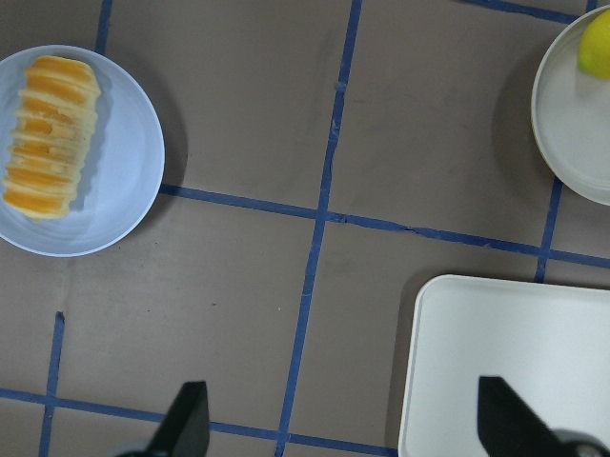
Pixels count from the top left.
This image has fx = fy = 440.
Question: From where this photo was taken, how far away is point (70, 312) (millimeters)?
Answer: 452

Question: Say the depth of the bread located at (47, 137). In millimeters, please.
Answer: 395

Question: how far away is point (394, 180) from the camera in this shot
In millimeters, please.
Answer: 452

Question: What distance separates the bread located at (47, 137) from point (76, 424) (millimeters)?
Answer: 293

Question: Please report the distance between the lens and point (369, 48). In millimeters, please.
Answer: 442

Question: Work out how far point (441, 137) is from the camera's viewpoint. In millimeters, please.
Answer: 450

